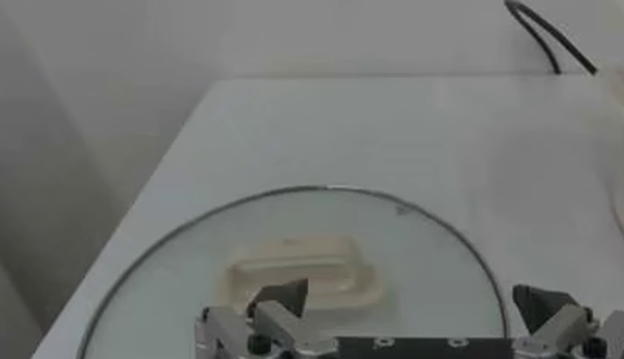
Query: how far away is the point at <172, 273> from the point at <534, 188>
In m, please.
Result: Roughly 0.317 m.
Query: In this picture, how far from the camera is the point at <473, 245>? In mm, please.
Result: Somewhere near 390 mm.
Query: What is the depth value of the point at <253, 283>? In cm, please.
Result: About 32.7 cm from the camera.
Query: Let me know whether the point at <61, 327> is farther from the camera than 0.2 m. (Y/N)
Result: Y.
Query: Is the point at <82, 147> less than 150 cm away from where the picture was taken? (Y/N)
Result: Y.
